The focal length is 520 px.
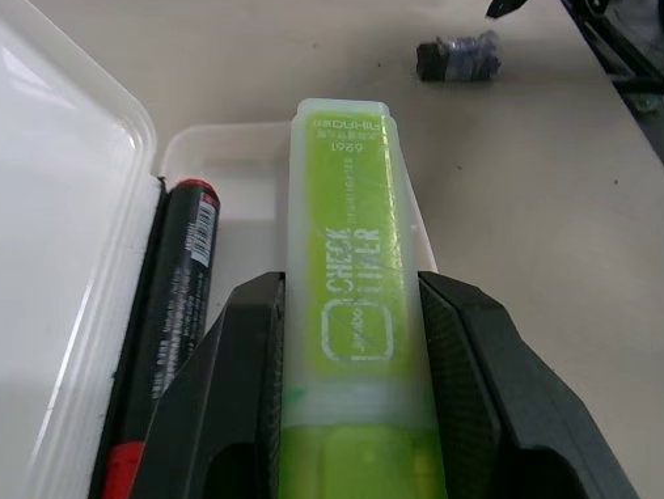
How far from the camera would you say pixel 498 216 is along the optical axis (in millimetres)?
195

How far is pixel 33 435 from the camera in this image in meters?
0.110

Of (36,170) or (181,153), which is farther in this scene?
(181,153)

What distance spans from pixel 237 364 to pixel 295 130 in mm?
64

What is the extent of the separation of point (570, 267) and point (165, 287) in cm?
13.3

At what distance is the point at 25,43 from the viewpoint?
0.533 feet

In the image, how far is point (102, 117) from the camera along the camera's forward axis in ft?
0.602

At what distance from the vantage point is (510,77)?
266mm

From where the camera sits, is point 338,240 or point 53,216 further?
point 53,216

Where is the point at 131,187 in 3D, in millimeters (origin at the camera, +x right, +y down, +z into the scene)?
(-70, -21, 178)

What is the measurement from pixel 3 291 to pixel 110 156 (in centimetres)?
7.3

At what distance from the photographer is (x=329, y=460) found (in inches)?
2.88

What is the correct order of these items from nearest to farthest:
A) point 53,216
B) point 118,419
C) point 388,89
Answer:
point 118,419 < point 53,216 < point 388,89

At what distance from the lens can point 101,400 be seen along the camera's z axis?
0.124 metres

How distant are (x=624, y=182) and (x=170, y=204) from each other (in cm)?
17.8

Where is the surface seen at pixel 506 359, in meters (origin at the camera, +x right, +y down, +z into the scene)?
(0.023, 0.015, 0.068)

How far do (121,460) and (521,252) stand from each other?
14.2 cm

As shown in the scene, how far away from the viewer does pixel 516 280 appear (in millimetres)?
173

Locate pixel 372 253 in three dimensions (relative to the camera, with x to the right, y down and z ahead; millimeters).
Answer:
(7, 1, 95)

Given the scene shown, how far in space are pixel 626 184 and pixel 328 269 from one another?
0.173 meters

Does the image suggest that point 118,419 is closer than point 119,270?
Yes

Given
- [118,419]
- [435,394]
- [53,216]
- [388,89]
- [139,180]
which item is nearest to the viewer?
[435,394]

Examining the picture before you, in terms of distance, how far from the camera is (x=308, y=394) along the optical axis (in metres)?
0.079
